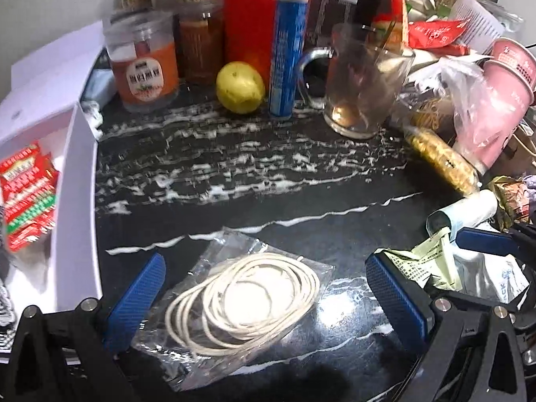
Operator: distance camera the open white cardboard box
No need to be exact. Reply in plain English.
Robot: The depth at the open white cardboard box is 7 inches.
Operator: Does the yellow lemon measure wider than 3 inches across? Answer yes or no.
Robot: no
